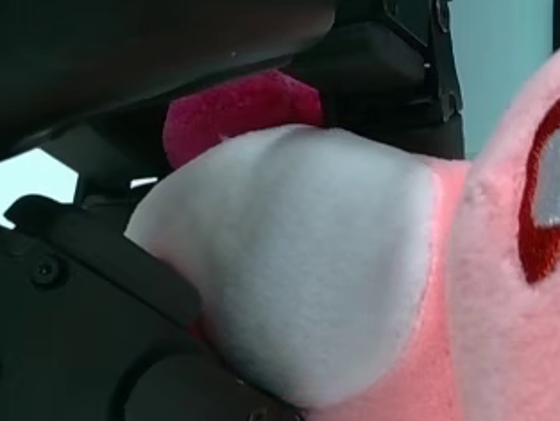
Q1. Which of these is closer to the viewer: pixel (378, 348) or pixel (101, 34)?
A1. pixel (101, 34)

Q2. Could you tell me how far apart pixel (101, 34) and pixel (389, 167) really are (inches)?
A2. ~2.0in

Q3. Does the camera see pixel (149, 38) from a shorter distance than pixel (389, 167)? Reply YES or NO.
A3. YES

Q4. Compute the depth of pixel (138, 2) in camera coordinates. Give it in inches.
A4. ~2.8in

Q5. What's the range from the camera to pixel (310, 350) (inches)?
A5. ~3.8in

